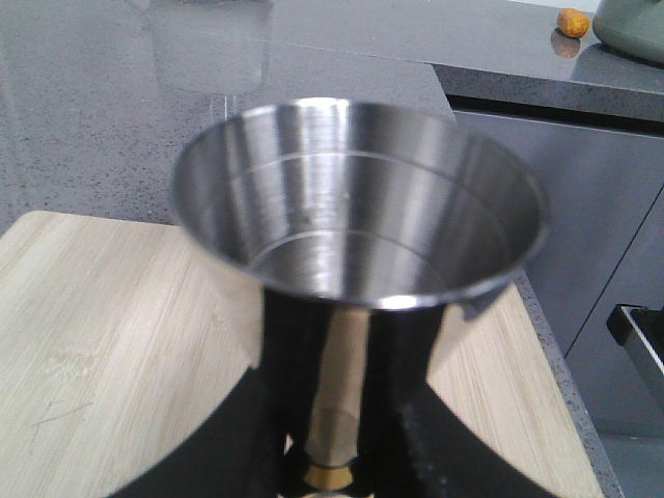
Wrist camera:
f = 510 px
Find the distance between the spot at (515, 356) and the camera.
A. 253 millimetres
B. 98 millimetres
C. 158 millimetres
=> A. 253 millimetres
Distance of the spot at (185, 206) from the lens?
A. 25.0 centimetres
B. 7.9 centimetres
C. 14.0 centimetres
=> B. 7.9 centimetres
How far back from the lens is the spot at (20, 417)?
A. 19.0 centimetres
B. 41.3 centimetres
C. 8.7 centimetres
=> A. 19.0 centimetres
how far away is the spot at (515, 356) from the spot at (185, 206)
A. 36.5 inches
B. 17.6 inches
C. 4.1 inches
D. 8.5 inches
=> D. 8.5 inches
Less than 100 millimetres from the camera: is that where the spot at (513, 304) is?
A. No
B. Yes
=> A. No
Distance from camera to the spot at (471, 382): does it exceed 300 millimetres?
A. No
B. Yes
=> A. No
